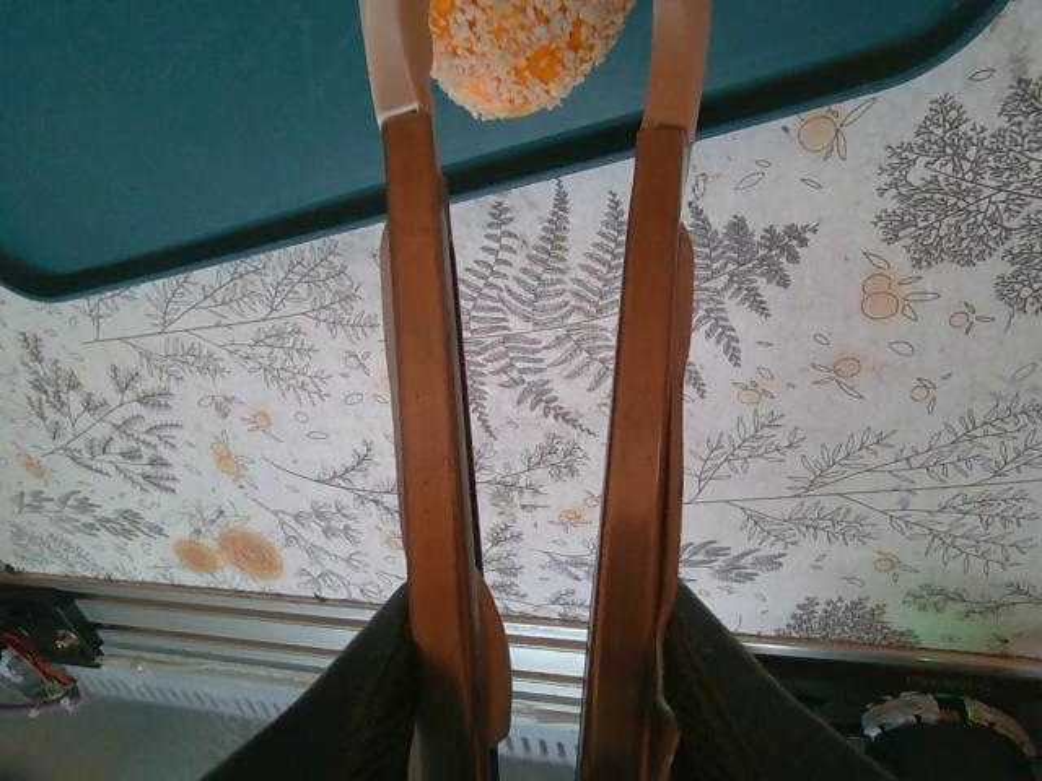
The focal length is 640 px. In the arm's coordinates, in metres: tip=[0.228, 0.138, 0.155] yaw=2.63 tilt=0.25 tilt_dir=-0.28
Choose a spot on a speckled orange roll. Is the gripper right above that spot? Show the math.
Speckled orange roll: at (531, 46)
Spot straight below the gripper: (536, 608)
Offset right in the image ≈ -0.025 m
Offset up in the image ≈ 0.072 m
Image right, in the arm's axes = (cos(yaw), sin(yaw)) = (cos(2.63), sin(2.63)) = (-0.872, 0.490)
Image up, in the arm's axes = (-sin(yaw), cos(yaw)) = (-0.490, -0.872)
Move = offset right × image right + offset up × image up = -0.025 × (-0.872, 0.490) + 0.072 × (-0.490, -0.872) = (-0.013, -0.075) m
New position = tip + move = (0.228, 0.138) + (-0.013, -0.075) = (0.215, 0.063) m
Length of the move = √((-0.013)² + (-0.075)²) = 0.076 m
Lined up (within 0.02 m)? 0.076 ≥ 0.02, so no
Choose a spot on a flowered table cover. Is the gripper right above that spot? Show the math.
Flowered table cover: at (782, 440)
Spot straight below the gripper: (536, 608)
Offset right in the image ≈ 0.060 m
Offset up in the image ≈ -0.059 m (measured in the arm's xy plane; from this camera angle, the point appears above the landing spot)
Image right, in the arm's axes = (cos(yaw), sin(yaw)) = (cos(2.63), sin(2.63)) = (-0.872, 0.490)
Image up, in the arm's axes = (-sin(yaw), cos(yaw)) = (-0.490, -0.872)
Move = offset right × image right + offset up × image up = 0.060 × (-0.872, 0.490) + (-0.059) × (-0.490, -0.872) = (-0.023, 0.081) m
New position = tip + move = (0.228, 0.138) + (-0.023, 0.081) = (0.205, 0.219) m
Length of the move = √((-0.023)² + 0.081²) = 0.084 m
Lined up (within 0.02 m)? 0.084 ≥ 0.02, so no
